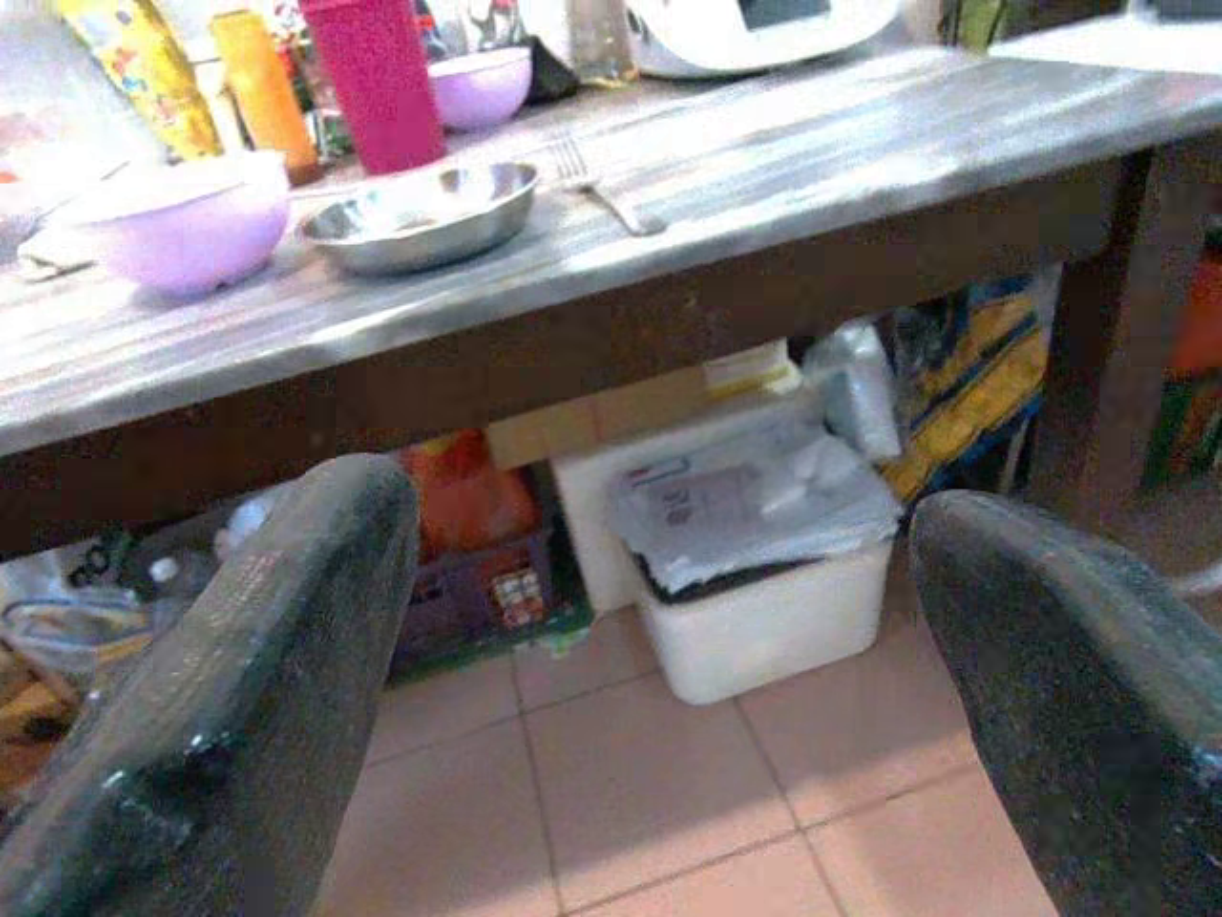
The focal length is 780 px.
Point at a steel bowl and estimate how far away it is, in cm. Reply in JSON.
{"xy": [421, 205], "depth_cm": 53.9}
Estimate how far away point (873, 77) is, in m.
0.695
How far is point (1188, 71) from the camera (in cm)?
52.4
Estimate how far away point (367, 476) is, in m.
0.089
